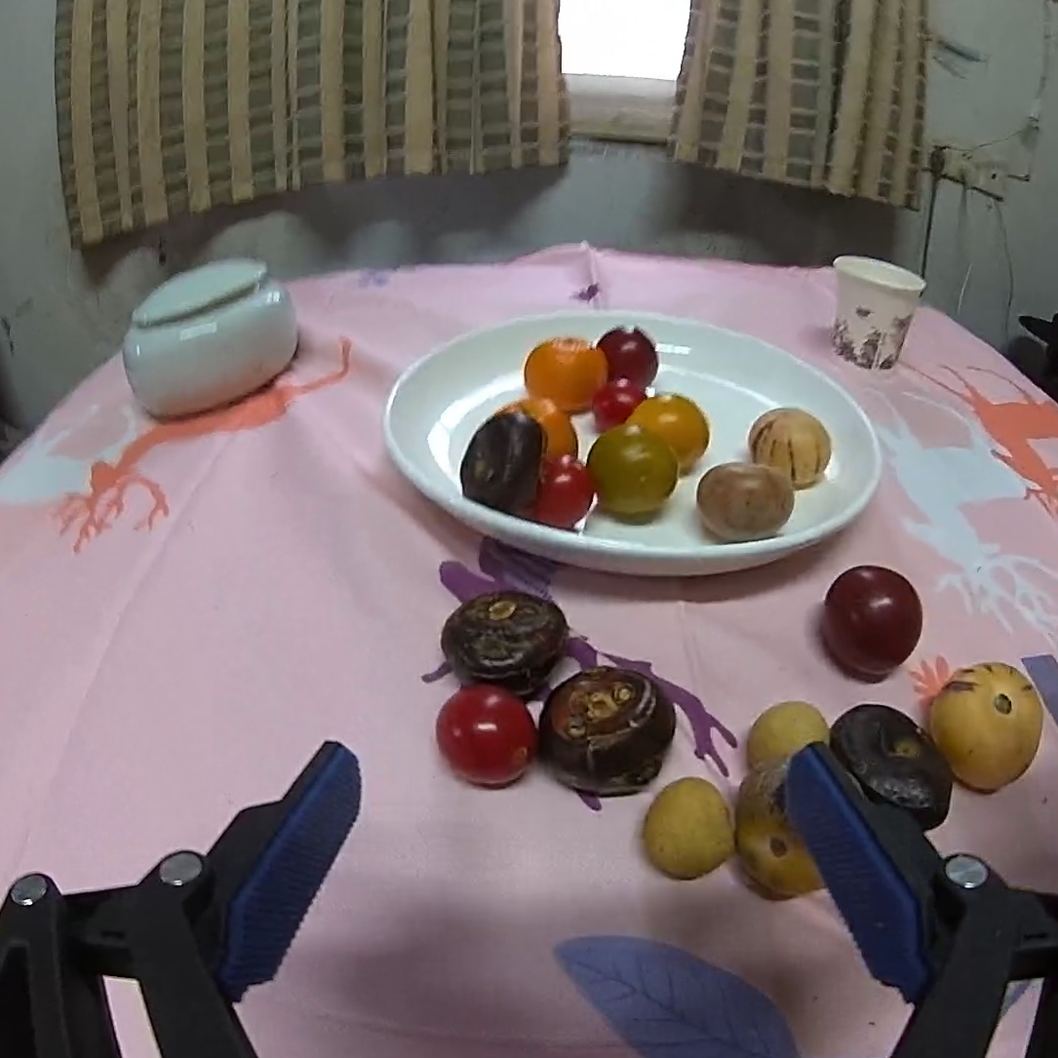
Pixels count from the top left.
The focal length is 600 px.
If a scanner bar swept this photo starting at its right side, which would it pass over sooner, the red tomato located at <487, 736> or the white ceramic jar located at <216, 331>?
the red tomato
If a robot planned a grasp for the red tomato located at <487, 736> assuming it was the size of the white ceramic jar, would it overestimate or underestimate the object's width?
overestimate
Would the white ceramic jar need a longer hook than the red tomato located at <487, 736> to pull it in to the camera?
yes
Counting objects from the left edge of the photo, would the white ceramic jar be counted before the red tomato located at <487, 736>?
yes
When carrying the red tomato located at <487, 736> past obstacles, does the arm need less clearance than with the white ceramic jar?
yes
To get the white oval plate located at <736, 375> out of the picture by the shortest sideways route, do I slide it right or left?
right
